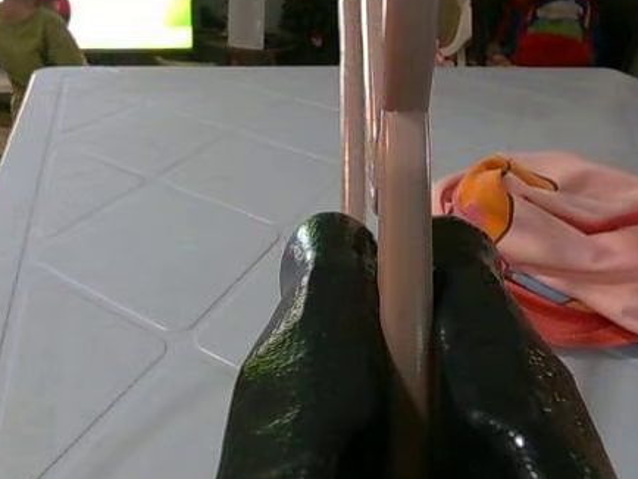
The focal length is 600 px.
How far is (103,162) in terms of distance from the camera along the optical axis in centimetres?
42.5

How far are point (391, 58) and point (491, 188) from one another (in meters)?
0.24

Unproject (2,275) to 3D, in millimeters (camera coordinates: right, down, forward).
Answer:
(-154, 17, 299)

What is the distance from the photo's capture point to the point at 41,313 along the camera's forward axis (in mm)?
276

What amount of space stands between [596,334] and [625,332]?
1.5cm

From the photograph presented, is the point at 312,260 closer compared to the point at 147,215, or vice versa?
the point at 312,260

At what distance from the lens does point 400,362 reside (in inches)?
2.67

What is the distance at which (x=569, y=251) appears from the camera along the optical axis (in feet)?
0.92

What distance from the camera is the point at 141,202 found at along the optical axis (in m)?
0.38

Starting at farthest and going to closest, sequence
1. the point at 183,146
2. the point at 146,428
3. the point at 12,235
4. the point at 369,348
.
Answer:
the point at 183,146 > the point at 12,235 > the point at 146,428 > the point at 369,348

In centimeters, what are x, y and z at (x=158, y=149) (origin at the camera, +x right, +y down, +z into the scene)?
(-12.1, -6.9, 45.5)

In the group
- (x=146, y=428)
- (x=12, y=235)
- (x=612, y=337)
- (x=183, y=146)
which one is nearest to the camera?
(x=146, y=428)

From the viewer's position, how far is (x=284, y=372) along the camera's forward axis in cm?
6.2

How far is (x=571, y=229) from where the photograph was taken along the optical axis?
11.23 inches

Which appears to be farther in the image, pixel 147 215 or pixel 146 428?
pixel 147 215

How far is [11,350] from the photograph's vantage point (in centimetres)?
25.5

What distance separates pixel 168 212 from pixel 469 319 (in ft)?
1.05

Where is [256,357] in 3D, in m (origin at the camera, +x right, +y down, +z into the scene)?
(-0.007, 0.013, 0.067)

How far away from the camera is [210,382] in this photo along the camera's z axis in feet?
0.82

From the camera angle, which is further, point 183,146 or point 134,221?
point 183,146

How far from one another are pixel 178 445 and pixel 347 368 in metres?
0.18

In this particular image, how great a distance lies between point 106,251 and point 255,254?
0.08 meters

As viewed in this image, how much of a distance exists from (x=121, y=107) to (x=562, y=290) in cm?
40.9
